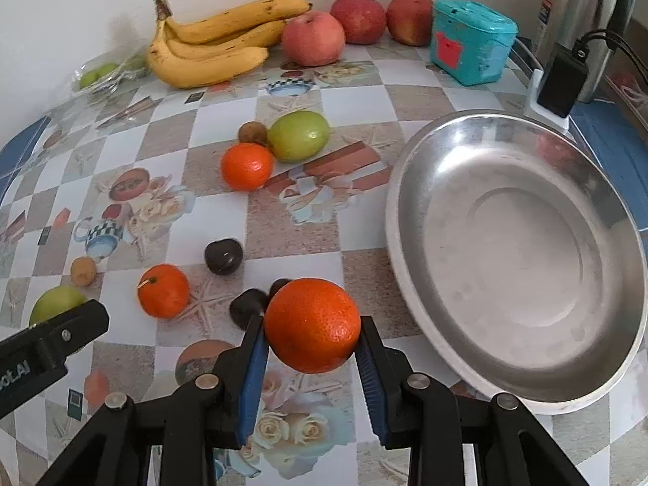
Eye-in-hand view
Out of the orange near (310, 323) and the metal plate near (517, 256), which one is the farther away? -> The metal plate.
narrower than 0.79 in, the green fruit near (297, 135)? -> No.
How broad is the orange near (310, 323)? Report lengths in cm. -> 3.4 cm.
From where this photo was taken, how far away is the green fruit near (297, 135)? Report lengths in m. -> 0.213 m.
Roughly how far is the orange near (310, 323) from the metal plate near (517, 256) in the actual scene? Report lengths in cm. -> 17.3 cm.
